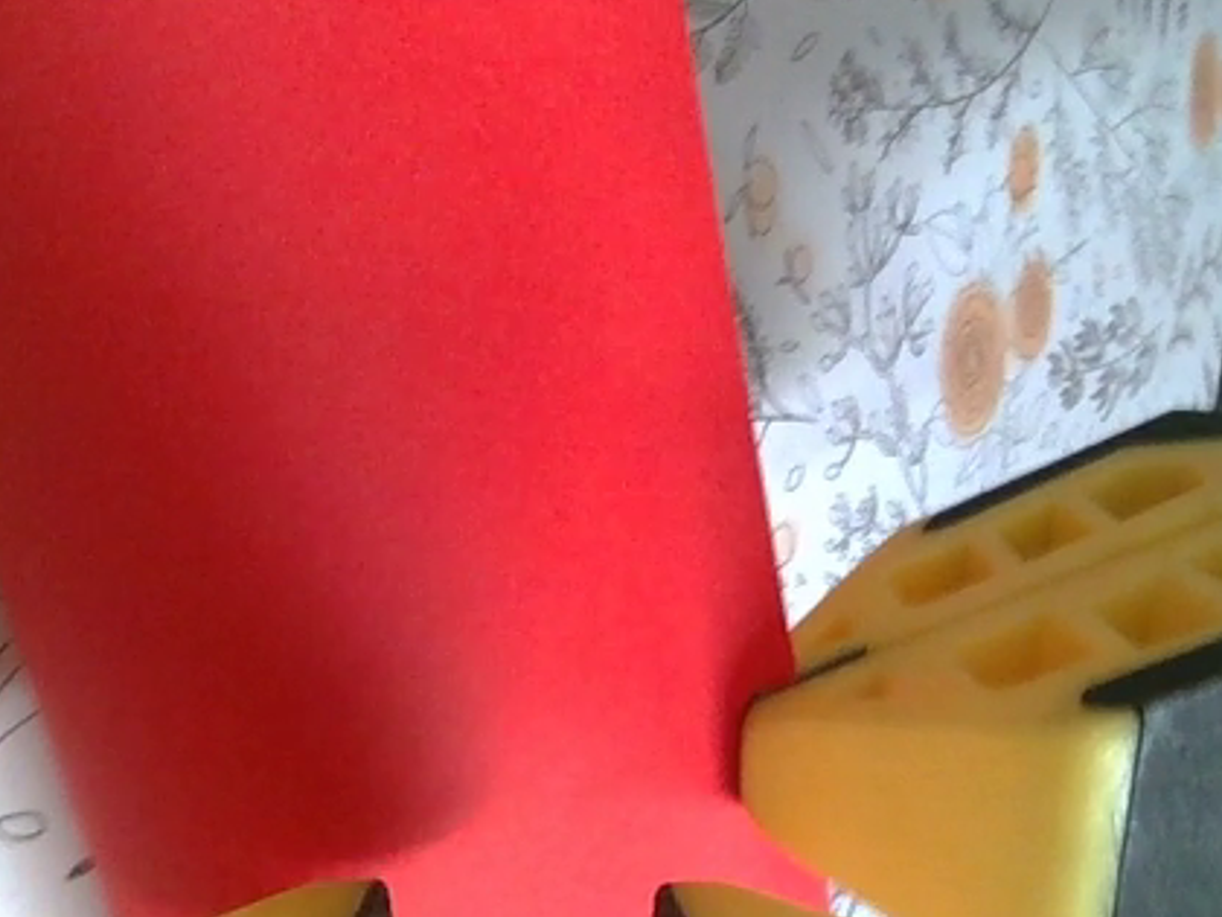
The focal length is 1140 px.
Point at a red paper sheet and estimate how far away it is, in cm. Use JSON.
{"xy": [289, 187], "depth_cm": 8.8}
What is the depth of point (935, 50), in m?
0.251
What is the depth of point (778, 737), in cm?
11.9
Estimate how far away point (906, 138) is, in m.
0.245
